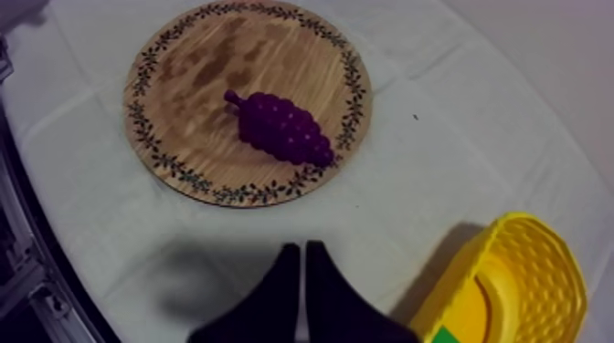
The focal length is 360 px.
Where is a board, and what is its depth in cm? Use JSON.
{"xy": [183, 81], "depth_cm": 39.8}
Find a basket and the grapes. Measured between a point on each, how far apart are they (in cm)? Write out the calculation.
Basket: at (539, 265), depth ≈ 34.7 cm
Grapes: at (281, 128), depth ≈ 34.7 cm
Difference in the image plane ≈ 33.3 cm
Depth difference = 34.7 - 34.7 = 0.0 cm
Straight-line distance = √(difference in the image plane² + depth difference²) = √(33.3² + 0.0²) = 33.3 cm
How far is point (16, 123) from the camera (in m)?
0.334
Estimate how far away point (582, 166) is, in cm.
48.0
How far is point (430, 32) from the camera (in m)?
0.499
